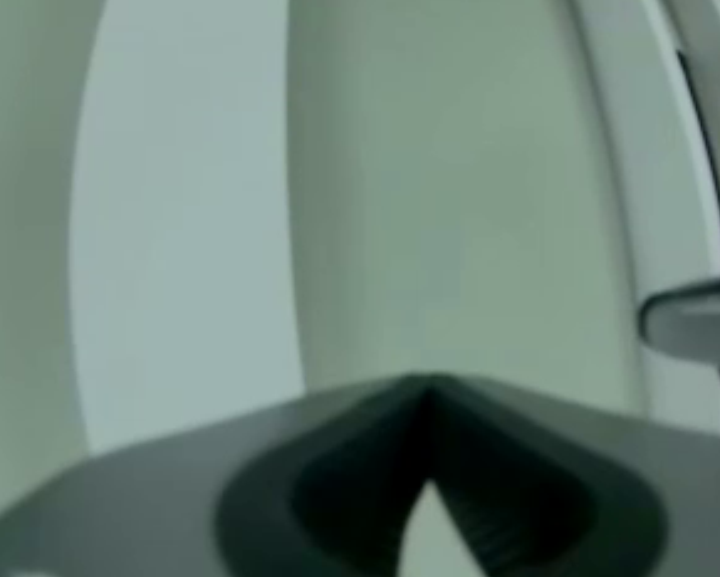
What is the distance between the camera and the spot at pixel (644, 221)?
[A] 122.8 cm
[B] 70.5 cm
B
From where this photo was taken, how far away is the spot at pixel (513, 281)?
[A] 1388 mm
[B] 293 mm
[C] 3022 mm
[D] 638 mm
D
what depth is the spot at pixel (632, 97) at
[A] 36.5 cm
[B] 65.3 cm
B
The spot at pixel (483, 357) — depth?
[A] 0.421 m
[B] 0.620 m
B
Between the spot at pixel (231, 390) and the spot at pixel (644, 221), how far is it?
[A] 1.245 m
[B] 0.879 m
B
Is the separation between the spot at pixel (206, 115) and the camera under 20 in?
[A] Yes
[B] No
A
